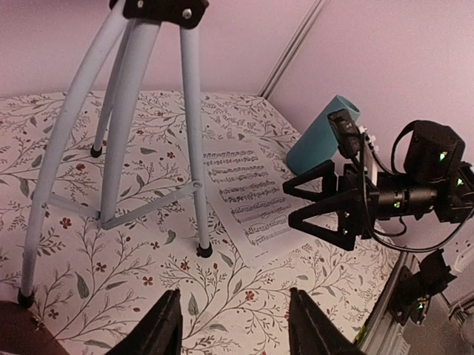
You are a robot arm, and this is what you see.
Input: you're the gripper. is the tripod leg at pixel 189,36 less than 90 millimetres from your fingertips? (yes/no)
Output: No
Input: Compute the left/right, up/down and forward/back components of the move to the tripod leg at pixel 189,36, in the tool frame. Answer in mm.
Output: 30 millimetres left, 105 millimetres up and 107 millimetres forward
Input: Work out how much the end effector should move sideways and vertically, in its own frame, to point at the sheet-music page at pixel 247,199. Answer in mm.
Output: 23 millimetres right and 163 millimetres down
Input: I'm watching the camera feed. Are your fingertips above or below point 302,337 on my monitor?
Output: Above
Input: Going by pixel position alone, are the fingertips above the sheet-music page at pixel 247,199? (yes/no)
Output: No
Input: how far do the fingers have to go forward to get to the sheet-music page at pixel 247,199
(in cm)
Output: 35.1 centimetres
